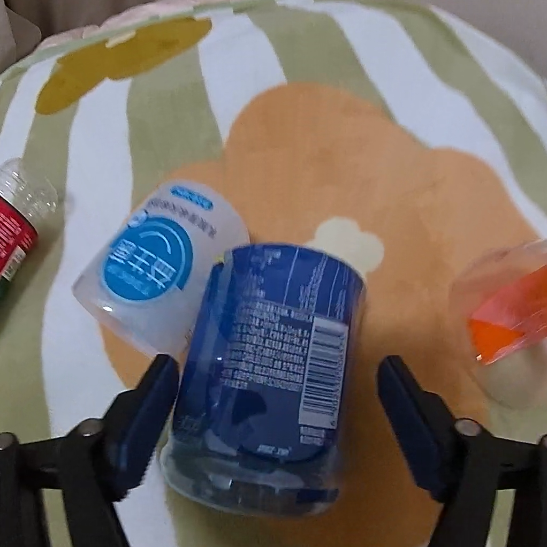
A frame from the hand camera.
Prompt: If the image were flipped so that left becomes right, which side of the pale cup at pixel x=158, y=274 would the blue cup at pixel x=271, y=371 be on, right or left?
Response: left

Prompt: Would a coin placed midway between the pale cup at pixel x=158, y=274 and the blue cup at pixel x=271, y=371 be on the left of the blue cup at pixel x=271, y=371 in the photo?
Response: yes

